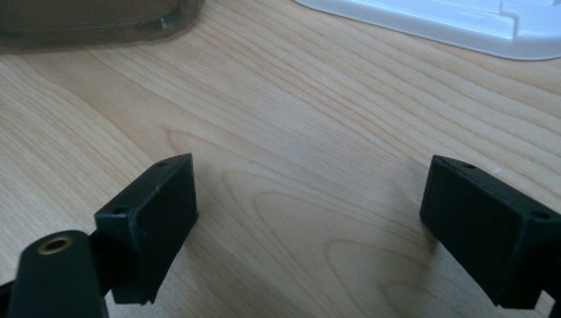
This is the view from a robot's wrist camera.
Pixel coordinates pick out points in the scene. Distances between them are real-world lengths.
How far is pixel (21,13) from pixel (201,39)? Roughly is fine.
It comes to 8 centimeters.
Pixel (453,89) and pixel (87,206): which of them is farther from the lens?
pixel (453,89)
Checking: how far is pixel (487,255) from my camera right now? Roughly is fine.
I'd estimate 7 centimeters.
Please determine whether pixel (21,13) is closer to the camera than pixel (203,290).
no
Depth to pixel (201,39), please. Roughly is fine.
It's roughly 14 centimeters from the lens.
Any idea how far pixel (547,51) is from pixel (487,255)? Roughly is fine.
My estimate is 12 centimeters.
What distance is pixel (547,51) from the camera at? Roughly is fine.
Pixel (547,51) sits about 13 centimeters away.
